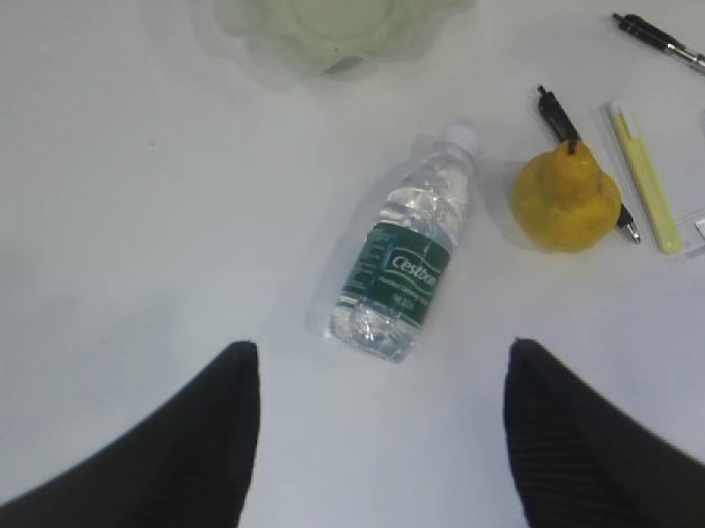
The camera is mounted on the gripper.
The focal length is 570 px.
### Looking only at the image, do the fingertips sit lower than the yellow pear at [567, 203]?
Yep.

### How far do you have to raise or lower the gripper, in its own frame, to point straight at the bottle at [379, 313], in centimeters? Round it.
The up/down move of the end effector in its own frame that lines it up with the bottle at [379, 313] is 11 centimeters down.

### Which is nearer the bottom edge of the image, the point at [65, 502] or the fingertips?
The point at [65, 502] is nearer the bottom of the image than the fingertips.

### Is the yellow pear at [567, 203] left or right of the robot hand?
Confirmed: right.

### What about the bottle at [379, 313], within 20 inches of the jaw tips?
Yep.

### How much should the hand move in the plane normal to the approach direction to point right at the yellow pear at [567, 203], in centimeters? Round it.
The gripper should go 13 centimeters to the right and 4 centimeters down.

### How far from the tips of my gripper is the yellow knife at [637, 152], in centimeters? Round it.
About 39 centimeters straight-line.

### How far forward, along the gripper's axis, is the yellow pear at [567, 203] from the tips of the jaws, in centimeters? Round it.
26 centimeters or so.

